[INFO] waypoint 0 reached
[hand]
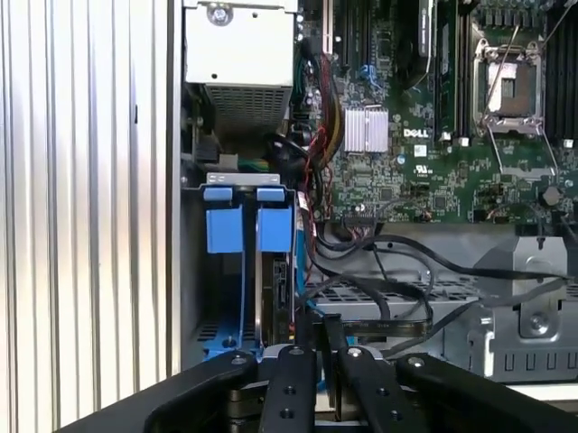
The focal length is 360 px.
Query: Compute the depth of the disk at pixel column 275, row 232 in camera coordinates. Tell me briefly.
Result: 21.9 centimeters from the camera.
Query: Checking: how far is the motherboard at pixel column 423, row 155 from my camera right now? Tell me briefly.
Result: Maybe 36.9 centimeters.
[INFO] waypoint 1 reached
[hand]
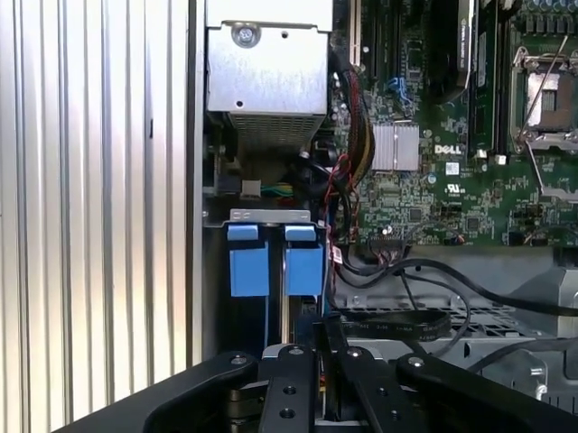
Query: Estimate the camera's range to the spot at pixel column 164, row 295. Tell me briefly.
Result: About 34.6 centimeters from the camera.
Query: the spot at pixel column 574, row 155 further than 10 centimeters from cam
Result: yep
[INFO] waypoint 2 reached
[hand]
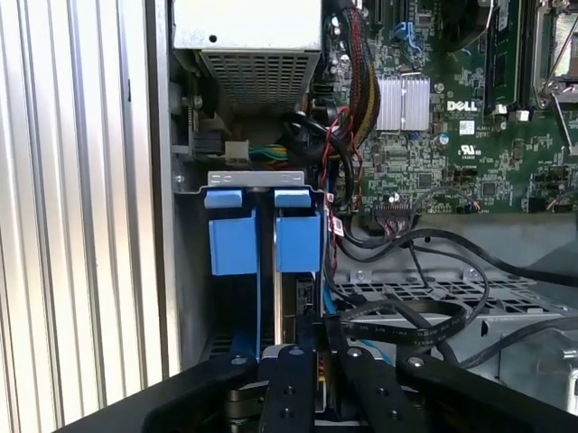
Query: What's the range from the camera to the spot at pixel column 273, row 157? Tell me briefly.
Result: I'd estimate 23.7 centimeters.
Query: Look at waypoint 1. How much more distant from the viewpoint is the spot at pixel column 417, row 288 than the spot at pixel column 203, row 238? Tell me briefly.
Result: Around 16.8 centimeters, I think.
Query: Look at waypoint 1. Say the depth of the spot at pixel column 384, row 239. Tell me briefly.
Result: Its depth is about 33.8 centimeters.
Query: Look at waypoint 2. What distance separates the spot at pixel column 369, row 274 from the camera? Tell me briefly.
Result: Its depth is about 32.3 centimeters.
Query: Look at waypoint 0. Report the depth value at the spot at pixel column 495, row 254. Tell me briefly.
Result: Looks like 31.6 centimeters.
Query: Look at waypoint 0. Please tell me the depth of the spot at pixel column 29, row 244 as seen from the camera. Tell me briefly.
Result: The camera is 34.8 centimeters from the spot at pixel column 29, row 244.
